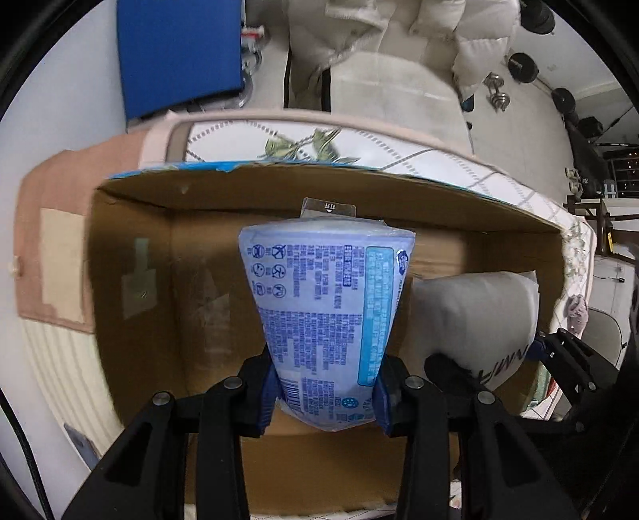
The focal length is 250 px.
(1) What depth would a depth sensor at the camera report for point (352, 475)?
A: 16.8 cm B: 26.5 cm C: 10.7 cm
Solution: A
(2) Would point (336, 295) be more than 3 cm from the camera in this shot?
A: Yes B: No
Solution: A
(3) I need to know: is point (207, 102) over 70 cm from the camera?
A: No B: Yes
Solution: A
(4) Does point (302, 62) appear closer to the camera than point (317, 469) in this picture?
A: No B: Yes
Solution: A
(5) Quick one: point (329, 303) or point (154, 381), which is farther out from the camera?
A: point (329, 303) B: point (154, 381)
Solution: B
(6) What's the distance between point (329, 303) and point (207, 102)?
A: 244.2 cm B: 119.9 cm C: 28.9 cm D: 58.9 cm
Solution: D
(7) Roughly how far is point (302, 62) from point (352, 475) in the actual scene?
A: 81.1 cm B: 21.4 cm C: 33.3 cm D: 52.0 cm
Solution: A
